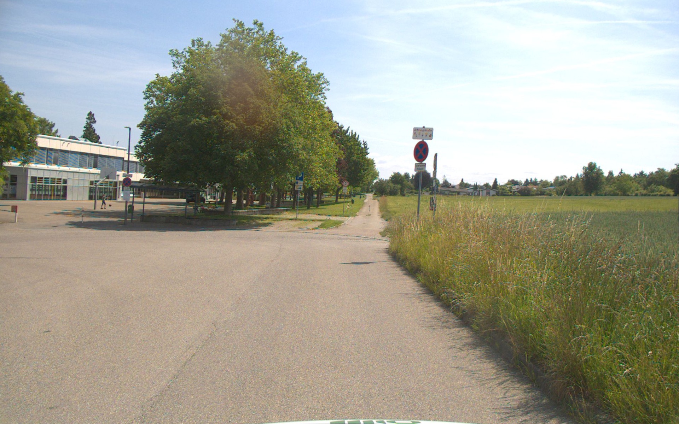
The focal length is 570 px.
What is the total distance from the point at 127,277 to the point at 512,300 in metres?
8.59

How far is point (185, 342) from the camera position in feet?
21.1

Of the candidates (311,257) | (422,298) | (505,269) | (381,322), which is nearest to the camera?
(505,269)

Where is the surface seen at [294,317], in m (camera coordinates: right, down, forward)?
(-0.71, 1.44, 7.95)

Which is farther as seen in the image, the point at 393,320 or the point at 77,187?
the point at 77,187

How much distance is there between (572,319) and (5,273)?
12.5 metres

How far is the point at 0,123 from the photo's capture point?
31769 mm

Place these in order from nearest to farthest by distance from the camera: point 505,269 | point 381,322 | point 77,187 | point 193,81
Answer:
point 505,269 → point 381,322 → point 193,81 → point 77,187

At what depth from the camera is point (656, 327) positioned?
13.5 ft

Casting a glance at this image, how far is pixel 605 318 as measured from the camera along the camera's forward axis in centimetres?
466

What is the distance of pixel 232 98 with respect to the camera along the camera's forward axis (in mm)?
38312

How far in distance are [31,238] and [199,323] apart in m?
22.9

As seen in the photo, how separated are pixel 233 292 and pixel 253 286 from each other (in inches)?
33.7

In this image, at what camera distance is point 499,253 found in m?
7.67

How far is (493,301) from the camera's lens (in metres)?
6.88

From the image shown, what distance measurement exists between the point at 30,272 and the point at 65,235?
17.2 meters

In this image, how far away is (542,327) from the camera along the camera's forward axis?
15.2ft

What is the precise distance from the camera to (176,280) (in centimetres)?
1156

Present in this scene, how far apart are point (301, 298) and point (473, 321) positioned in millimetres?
3286

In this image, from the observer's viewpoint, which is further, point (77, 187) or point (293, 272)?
point (77, 187)

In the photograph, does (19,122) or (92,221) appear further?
(92,221)

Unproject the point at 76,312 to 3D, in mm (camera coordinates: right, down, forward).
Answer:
(-3823, 1416, 8129)

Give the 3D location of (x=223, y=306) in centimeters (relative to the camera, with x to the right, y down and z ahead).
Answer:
(-186, 142, 873)
